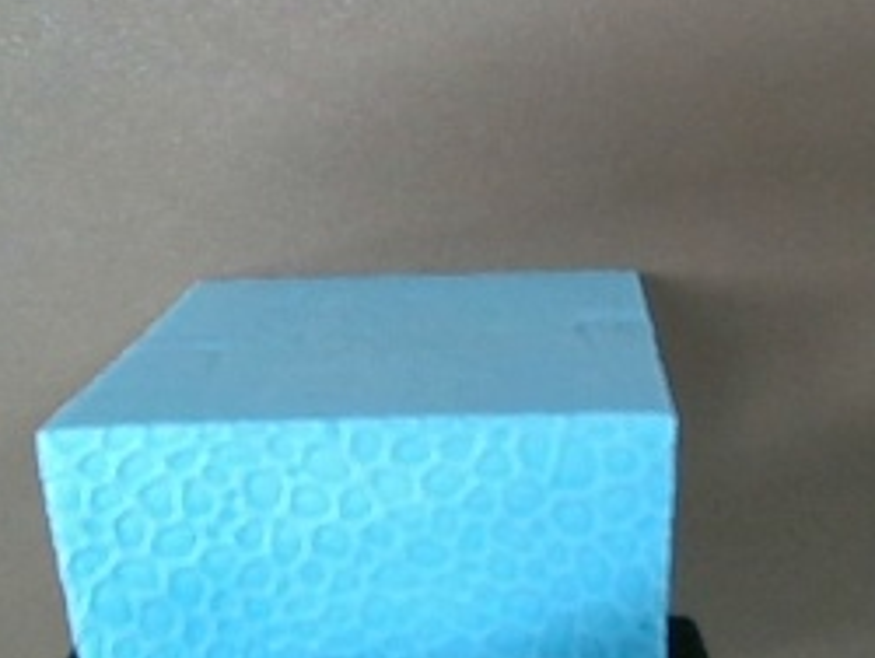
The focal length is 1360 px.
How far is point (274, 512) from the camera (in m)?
0.130
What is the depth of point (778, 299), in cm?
18.2
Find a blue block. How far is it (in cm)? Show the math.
Location: (358, 505)
Edges: (76, 636), (664, 630)
Span in pixels = sqrt((664 - 76)^2 + (636 - 630)^2) = 588 px
True span ≈ 5.7 cm
Distance from the camera = focal length * true span / span in pixels = 1360 * 5.7 / 588 = 13.2 cm
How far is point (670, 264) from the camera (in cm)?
18.2
